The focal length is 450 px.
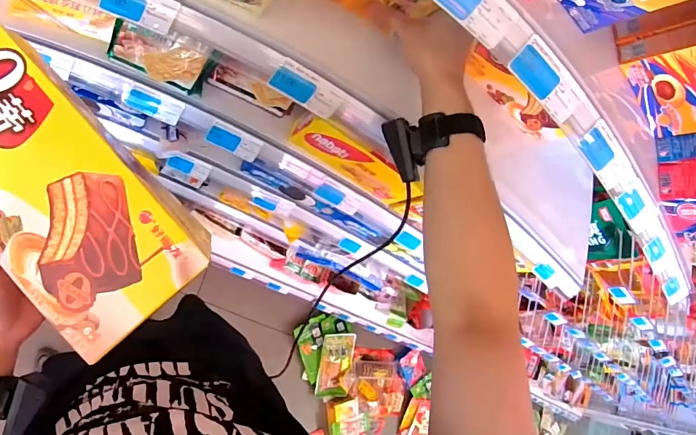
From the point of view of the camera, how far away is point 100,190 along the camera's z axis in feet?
0.770

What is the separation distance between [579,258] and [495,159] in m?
0.290

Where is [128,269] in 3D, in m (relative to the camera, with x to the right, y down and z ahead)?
(-0.130, 0.029, 0.242)

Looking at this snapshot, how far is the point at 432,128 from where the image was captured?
0.445 metres

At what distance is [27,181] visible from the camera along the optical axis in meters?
0.221

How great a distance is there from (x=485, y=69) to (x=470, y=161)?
10.53 inches

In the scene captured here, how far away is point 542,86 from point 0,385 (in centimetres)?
52.1

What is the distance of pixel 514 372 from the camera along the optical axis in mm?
341

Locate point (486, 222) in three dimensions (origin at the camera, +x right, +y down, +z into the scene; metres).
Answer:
(0.134, 0.000, 0.414)

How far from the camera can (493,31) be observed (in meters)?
0.308

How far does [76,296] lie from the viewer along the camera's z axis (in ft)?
0.764

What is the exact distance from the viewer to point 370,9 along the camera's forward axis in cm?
50.6

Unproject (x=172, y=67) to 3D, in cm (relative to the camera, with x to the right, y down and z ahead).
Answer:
(-21.8, -20.8, 54.0)

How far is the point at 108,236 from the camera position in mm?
237

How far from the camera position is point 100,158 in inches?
9.24

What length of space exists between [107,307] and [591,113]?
0.423 meters
